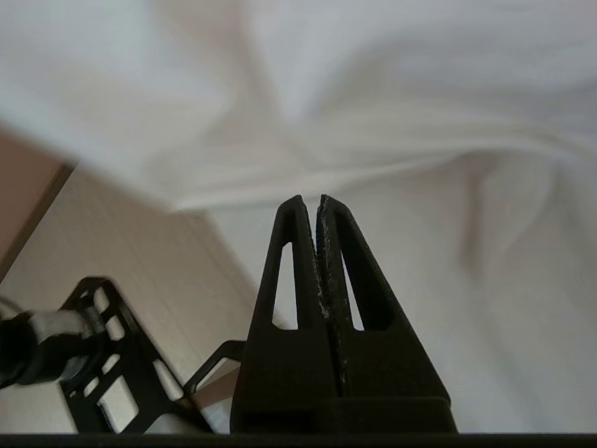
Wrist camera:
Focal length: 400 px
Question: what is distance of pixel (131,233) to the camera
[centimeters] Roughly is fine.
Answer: 131 cm.

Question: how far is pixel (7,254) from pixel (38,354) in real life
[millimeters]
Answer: 1383 mm.

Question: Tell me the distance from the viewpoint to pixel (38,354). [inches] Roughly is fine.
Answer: 18 in.

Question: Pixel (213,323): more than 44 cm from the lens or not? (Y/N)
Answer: Y.

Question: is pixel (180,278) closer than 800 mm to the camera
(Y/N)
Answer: N.

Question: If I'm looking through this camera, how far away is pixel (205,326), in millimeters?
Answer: 1050 mm.

